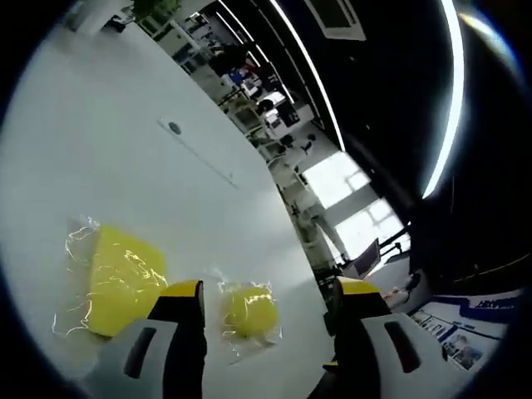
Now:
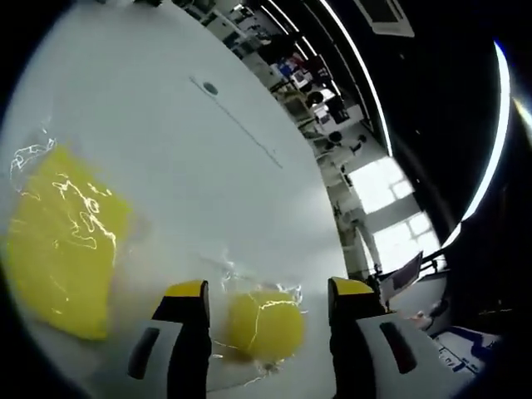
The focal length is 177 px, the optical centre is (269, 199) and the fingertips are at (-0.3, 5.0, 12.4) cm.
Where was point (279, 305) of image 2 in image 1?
[260, 298]
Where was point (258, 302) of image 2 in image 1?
[244, 295]
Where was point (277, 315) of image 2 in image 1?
[259, 306]
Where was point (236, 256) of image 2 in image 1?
[221, 267]
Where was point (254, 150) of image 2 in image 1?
[217, 180]
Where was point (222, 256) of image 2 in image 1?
[213, 269]
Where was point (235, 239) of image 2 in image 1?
[218, 255]
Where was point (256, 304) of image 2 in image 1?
[243, 297]
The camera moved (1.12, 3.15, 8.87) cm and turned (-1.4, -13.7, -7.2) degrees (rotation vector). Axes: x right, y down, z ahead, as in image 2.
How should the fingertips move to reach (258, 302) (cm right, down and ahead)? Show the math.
Same point in image 1: (244, 295)
Lens distortion: too large to triangulate
Depth by eye: about 13.4 cm
Right of the camera: about -1.0 cm
Down from the camera: about 9.0 cm
From the fingertips = (right, down, depth) - fingertips = (-1.0, 9.0, 13.4) - (-0.3, 5.0, 12.4) = (-0.7, 4.0, 1.0) cm
Between the fingers? no
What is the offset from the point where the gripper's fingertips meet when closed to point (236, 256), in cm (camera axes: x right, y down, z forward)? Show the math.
Same point in image 1: (221, 267)
Lens distortion: too large to triangulate
Depth by eye: about 18.7 cm
Right of the camera: about -3.7 cm
Down from the camera: about 6.4 cm
From the fingertips = (right, down, depth) - fingertips = (-3.7, 6.4, 18.7) - (-0.3, 5.0, 12.4) = (-3.4, 1.4, 6.3) cm
Between the fingers? no
